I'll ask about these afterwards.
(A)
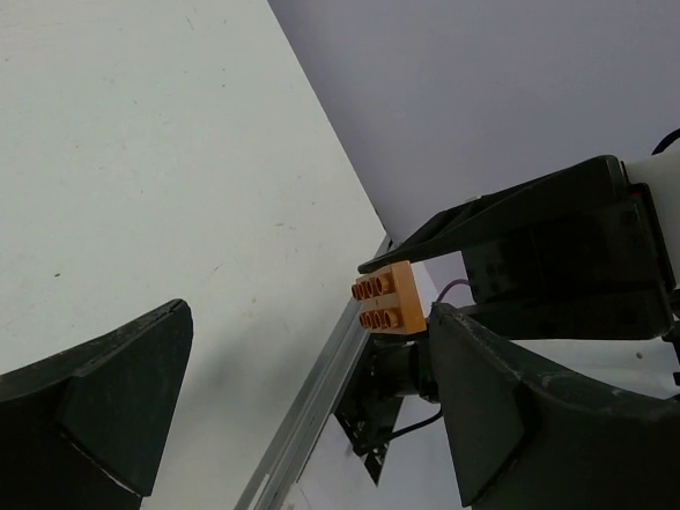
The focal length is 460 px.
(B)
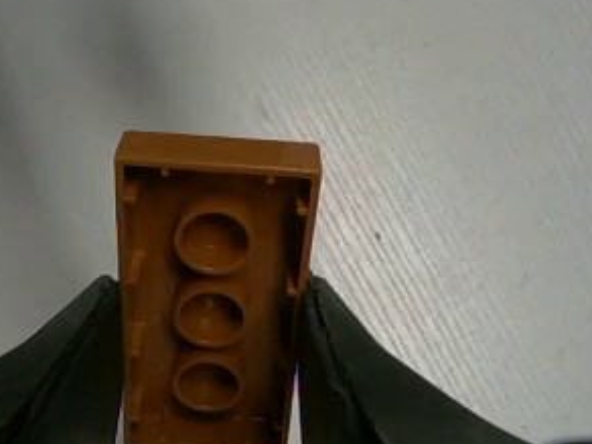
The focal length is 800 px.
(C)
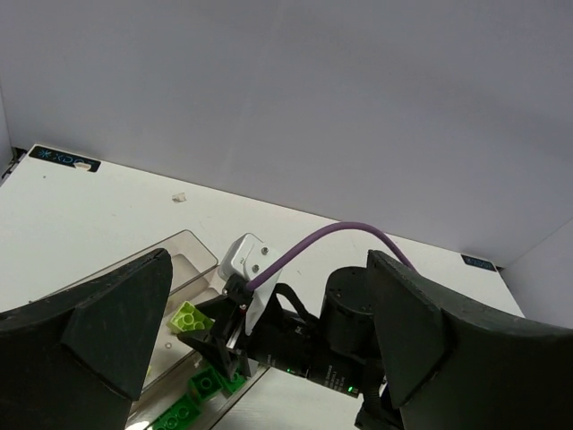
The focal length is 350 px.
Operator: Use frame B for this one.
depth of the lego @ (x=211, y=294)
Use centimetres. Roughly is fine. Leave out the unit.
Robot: 14
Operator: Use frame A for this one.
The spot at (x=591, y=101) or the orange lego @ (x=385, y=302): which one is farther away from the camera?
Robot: spot at (x=591, y=101)
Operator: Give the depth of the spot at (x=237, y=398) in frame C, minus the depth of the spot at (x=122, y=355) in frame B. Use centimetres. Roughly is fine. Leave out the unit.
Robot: 33
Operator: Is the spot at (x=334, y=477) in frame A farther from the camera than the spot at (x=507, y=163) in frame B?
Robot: Yes
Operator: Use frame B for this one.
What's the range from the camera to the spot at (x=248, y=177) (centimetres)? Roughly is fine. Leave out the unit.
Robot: 13
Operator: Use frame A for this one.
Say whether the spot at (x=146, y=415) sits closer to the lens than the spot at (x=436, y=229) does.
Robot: Yes
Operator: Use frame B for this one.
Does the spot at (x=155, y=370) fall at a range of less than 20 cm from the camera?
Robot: Yes
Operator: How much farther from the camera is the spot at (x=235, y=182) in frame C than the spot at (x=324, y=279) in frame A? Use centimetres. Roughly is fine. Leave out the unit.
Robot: 16
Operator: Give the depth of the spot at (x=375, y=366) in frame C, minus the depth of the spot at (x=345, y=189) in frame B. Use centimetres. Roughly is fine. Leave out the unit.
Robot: -6
